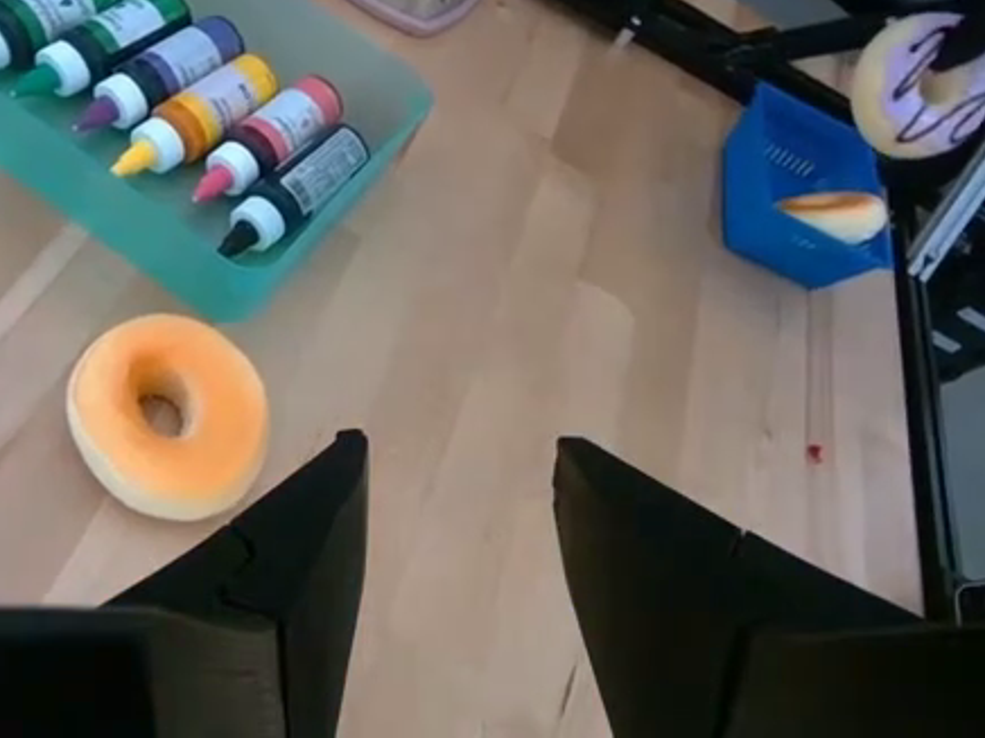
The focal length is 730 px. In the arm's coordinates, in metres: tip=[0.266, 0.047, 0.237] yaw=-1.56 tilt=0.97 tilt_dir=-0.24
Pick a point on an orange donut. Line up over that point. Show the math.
Orange donut: pixel (168, 414)
Where the gripper would land: (217, 688)
Error right in the picture ≈ -0.040 m
Error up in the picture ≈ 0.112 m
Picture right, in the arm's axes = (cos(yaw), sin(yaw)) = (cos(-1.56), sin(-1.56)) = (0.011, -1.000)
Picture up, in the arm's axes = (-sin(yaw), cos(yaw)) = (1.000, 0.011)
Move = error right · picture right + error up · picture up = -0.040 · (0.011, -1.000) + 0.112 · (1.000, 0.011) = (0.112, 0.041) m
Target = tip + move = (0.266, 0.047) + (0.112, 0.041) = (0.378, 0.088) m
Length of the move = √(0.112² + 0.041²) = 0.119 m
Lined up before moving (within 0.02 m)? 0.119 ≥ 0.02, so no
